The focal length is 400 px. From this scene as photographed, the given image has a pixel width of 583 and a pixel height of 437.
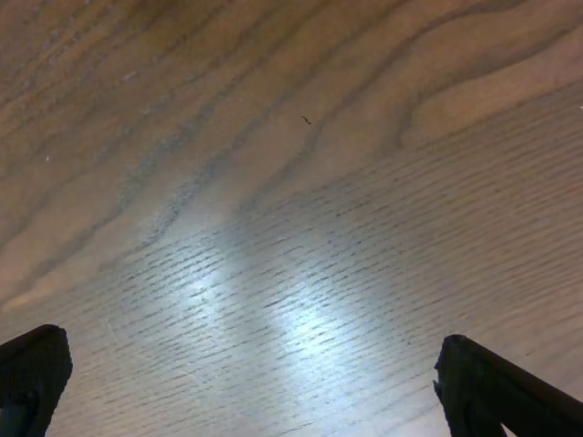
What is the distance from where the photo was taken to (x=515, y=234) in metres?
0.199

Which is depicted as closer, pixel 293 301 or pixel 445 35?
pixel 445 35

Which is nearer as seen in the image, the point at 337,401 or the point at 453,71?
the point at 453,71

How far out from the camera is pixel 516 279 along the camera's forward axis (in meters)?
0.209

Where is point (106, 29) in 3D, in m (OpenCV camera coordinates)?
(-0.074, -0.076, 0.150)

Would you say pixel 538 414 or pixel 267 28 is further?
pixel 267 28

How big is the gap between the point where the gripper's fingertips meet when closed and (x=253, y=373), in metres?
0.142

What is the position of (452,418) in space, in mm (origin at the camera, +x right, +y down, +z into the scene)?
(36, 46, 94)

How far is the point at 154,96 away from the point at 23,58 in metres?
0.056

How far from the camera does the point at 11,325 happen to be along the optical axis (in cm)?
20.3

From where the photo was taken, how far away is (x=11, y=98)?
157 millimetres

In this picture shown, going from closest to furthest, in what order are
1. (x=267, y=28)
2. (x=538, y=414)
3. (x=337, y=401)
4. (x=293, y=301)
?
1. (x=538, y=414)
2. (x=267, y=28)
3. (x=293, y=301)
4. (x=337, y=401)

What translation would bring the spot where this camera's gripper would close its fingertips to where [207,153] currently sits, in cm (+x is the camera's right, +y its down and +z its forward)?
(-2.8, -6.3, 7.9)

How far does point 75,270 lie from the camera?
0.192 meters

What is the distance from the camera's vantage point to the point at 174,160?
6.82 inches

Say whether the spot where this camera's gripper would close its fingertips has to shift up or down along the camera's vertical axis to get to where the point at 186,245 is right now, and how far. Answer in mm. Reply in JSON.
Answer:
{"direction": "up", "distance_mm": 21}

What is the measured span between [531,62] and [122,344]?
23.7 centimetres

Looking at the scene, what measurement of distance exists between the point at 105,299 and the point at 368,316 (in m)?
0.140

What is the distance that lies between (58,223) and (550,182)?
0.231 meters

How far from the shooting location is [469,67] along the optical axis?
16.6cm

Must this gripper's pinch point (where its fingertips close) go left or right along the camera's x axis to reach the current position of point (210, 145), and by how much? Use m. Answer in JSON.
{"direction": "left", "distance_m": 0.026}

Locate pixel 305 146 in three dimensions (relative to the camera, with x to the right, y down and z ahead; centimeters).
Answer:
(0.6, -3.2, 17.5)

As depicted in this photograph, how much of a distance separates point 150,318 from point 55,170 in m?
0.090

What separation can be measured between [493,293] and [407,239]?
0.057 meters

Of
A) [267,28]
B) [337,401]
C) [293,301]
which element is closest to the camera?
[267,28]

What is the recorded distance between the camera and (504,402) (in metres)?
0.077

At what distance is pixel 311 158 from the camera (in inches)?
6.97
